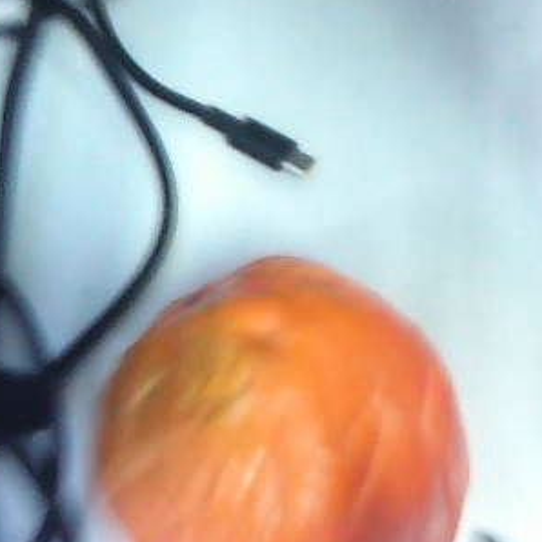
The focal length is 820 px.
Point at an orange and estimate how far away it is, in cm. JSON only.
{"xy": [282, 451], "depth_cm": 13.8}
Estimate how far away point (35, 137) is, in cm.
24.9
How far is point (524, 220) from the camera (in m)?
0.215
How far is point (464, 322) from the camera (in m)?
0.211
